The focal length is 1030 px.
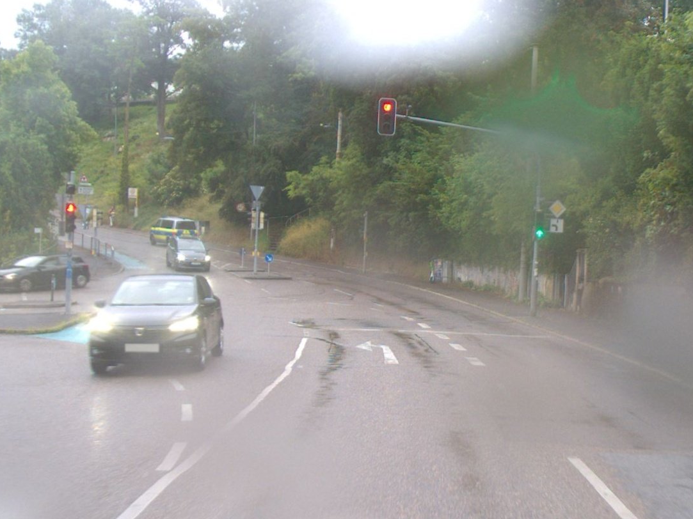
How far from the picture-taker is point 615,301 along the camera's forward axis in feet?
97.6

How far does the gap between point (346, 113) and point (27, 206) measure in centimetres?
1829

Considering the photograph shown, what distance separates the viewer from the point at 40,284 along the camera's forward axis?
143 ft

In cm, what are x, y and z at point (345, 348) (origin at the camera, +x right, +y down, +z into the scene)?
(0, 183, 2239)

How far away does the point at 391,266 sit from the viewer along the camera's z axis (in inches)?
2329

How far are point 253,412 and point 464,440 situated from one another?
320 centimetres

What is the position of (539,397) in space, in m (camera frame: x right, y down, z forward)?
(2.74, 1.87, 14.53)

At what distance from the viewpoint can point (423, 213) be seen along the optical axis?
4957 cm

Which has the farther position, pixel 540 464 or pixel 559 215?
pixel 559 215

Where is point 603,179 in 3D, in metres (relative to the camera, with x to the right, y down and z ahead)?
(8.37, -2.48, 33.17)

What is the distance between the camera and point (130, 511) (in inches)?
285

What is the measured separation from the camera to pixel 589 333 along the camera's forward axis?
28.1 m

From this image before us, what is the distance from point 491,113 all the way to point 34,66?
26054mm

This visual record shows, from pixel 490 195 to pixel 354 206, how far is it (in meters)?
18.7

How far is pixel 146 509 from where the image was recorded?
728cm

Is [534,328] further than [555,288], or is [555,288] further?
[555,288]

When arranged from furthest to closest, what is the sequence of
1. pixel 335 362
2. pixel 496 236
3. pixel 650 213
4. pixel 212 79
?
pixel 212 79
pixel 496 236
pixel 650 213
pixel 335 362

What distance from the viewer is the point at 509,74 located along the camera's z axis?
60.5 metres

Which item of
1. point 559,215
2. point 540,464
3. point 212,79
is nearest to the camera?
point 540,464

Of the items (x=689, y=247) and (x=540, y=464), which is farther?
(x=689, y=247)

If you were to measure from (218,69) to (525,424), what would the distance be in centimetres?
7208

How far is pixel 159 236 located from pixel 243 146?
867 centimetres

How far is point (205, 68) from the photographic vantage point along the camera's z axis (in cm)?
7501
